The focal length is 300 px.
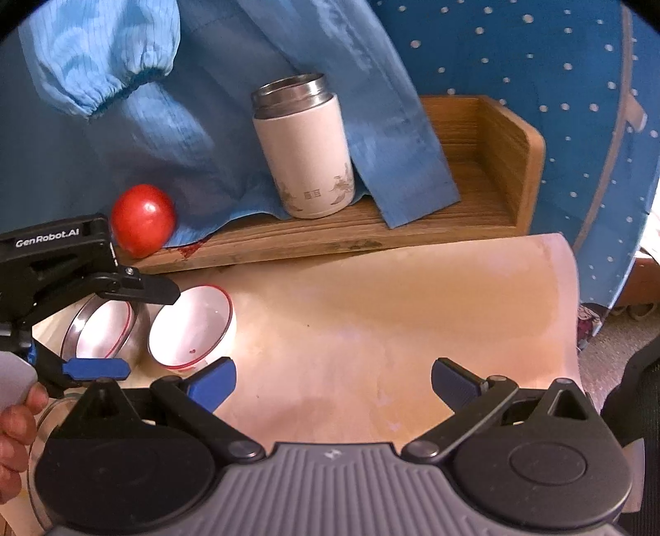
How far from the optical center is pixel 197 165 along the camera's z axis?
261 millimetres

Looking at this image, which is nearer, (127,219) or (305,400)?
(305,400)

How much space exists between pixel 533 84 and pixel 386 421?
0.304 metres

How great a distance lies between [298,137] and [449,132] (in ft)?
0.493

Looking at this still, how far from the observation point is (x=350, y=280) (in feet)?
0.784

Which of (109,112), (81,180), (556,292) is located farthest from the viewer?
(81,180)

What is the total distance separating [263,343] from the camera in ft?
0.835

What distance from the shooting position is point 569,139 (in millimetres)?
197

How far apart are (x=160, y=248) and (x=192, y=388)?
233 mm

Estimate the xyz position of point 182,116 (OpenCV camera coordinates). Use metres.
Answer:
(-0.136, -0.153, 0.223)

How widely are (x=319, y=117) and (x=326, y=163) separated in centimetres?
3.7

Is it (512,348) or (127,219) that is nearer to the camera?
(512,348)

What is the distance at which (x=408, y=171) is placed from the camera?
22.8cm

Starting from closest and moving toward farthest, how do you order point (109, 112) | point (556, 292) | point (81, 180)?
point (556, 292), point (109, 112), point (81, 180)

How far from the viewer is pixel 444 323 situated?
21.6 centimetres

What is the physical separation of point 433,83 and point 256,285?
0.253m

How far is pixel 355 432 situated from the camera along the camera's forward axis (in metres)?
0.188

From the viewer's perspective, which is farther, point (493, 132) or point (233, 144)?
point (233, 144)

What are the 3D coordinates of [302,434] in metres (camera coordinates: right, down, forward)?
(-0.020, 0.104, 0.194)

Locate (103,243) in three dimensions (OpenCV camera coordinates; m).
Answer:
(-0.103, -0.019, 0.108)

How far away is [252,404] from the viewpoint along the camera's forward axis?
0.217 meters

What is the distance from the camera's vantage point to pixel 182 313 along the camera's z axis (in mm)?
270

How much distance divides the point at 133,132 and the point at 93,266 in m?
0.172
